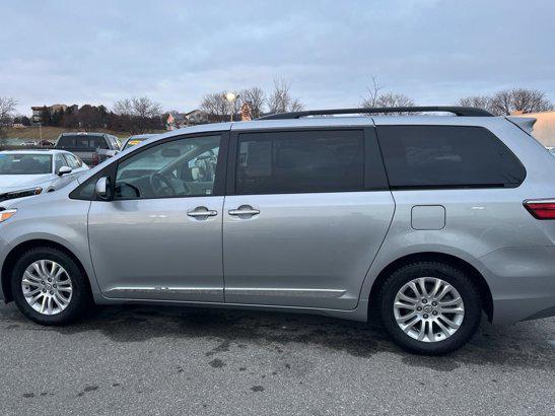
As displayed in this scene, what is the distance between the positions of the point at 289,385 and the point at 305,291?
747 mm

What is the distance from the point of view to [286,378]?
3.24m

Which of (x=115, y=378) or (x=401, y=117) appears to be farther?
(x=401, y=117)

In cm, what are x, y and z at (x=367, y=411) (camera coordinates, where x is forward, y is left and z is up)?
(287, -55, -124)

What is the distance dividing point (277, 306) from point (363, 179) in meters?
1.21

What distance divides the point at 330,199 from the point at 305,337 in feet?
4.03

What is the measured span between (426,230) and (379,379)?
111 cm

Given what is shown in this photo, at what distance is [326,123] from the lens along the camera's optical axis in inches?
149

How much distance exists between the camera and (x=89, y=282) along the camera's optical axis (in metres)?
3.96

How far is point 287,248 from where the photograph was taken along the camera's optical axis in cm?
359

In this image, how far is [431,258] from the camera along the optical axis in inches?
139

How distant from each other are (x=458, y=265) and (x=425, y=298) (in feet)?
1.13

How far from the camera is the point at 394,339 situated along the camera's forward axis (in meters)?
3.64

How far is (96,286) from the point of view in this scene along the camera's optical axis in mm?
3911

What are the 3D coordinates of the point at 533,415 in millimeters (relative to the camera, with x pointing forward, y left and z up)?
(2845, -1525, -1240)

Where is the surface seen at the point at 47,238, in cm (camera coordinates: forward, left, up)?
(389, 195, -26)

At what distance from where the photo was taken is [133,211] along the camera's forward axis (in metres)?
3.78

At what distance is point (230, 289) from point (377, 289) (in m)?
1.16

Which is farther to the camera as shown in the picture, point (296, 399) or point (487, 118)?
point (487, 118)

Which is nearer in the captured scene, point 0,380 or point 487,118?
point 0,380

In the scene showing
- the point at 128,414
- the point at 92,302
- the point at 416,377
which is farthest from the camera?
the point at 92,302

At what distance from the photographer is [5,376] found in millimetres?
3182

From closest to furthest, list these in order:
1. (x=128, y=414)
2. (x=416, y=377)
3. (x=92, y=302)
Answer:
(x=128, y=414)
(x=416, y=377)
(x=92, y=302)
